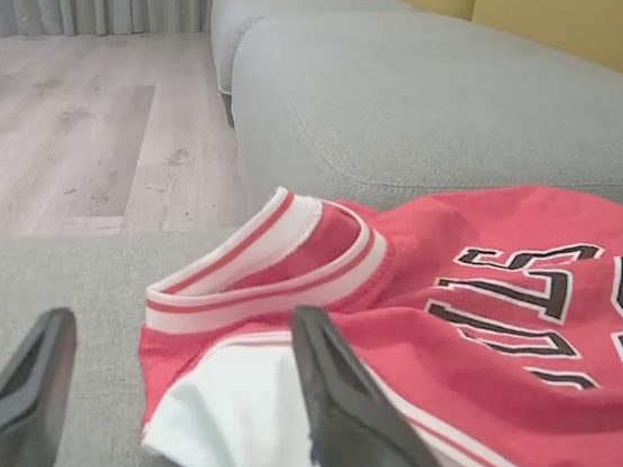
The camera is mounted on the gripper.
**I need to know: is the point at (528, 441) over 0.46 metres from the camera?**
No

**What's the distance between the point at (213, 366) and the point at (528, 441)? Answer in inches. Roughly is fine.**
Approximately 4 inches.

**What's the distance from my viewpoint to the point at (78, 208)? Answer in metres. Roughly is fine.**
Roughly 1.18 metres from the viewpoint.

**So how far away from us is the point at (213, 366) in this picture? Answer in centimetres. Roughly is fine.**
Depth: 17 centimetres.

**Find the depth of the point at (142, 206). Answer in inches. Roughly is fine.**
It's roughly 48 inches from the lens.

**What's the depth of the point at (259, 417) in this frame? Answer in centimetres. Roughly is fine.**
Estimated at 15 centimetres.

